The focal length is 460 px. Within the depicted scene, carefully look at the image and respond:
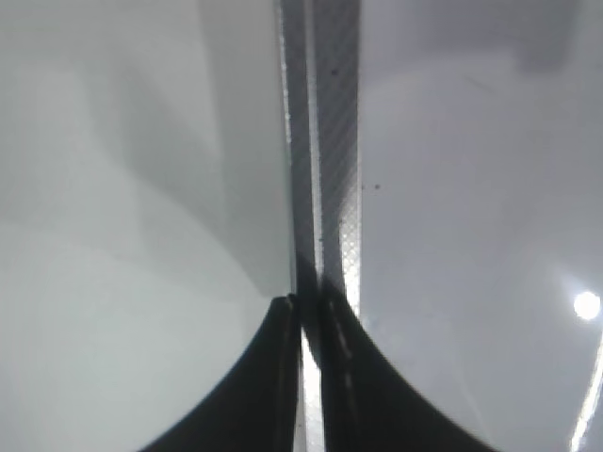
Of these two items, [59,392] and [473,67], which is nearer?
[473,67]

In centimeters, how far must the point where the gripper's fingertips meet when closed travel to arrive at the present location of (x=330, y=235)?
3.1

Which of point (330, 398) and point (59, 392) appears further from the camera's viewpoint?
point (59, 392)

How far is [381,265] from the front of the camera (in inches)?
5.75

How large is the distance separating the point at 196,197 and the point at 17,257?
0.060 meters

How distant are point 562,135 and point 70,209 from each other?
146 millimetres

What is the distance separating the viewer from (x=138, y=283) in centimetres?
15.4

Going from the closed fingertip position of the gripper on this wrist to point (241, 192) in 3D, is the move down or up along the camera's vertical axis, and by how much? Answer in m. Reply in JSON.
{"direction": "up", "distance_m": 0.041}

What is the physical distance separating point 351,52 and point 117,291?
0.350 feet

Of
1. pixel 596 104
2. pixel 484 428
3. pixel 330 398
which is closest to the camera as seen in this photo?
pixel 330 398

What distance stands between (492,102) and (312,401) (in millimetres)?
102

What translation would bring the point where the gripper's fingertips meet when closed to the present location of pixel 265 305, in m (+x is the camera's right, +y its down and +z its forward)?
(-0.015, -0.002, 0.041)

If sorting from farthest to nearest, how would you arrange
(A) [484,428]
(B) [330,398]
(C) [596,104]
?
(A) [484,428]
(C) [596,104]
(B) [330,398]

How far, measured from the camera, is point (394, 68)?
0.122 metres

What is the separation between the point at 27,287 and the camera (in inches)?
5.99

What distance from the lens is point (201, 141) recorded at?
135mm

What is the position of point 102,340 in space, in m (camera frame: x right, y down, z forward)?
(-0.069, 0.045, 0.163)

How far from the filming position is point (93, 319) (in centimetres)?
15.9

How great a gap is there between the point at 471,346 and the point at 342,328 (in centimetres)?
8.4

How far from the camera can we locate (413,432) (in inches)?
2.58

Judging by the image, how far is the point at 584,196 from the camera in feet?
0.467

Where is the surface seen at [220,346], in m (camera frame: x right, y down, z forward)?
(-0.029, 0.049, 0.168)

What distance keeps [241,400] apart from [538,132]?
0.110 meters

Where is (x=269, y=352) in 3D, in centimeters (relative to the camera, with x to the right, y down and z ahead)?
(-0.6, 2.7, 8.8)

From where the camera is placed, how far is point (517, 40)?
4.79 inches

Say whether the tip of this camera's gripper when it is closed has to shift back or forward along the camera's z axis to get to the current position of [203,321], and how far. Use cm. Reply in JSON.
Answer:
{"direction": "forward", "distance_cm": 4.3}

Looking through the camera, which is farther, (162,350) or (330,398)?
(162,350)
